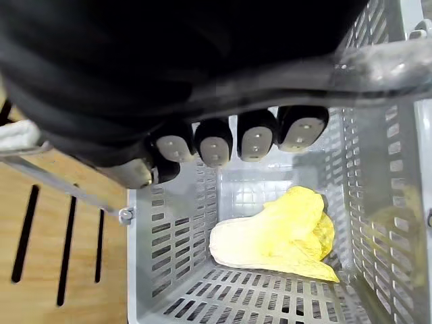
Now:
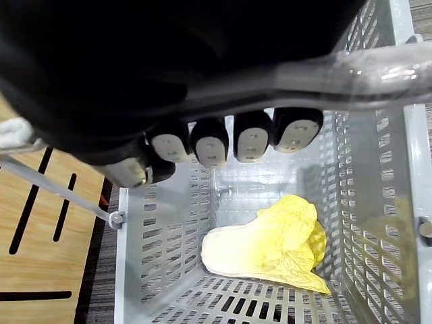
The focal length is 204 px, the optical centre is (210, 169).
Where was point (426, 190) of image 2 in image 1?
out of view
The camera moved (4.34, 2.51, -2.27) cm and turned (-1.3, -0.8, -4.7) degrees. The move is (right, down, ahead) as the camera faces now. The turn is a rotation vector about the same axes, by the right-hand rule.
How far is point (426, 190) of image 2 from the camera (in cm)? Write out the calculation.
Same point in image 1: out of view, so can't triangulate
Depth ≈ 11.3 cm
